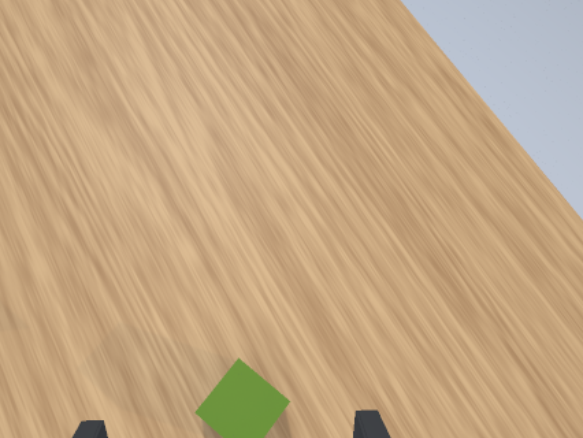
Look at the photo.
The scene depth at the spot at pixel (504, 212) is 11.0 inches.
The scene depth at the cube at (242, 408) is 7.2 inches.
The scene depth at the spot at pixel (166, 158) is 10.3 inches.
The scene depth at the spot at pixel (233, 25) is 12.3 inches.
The scene depth at the spot at pixel (537, 203) is 11.2 inches.
The scene depth at the spot at pixel (574, 149) is 51.5 inches.
From the viewpoint of this photo, the spot at pixel (474, 19) is 57.7 inches away.
By my estimate, the spot at pixel (25, 166) is 9.8 inches from the camera.
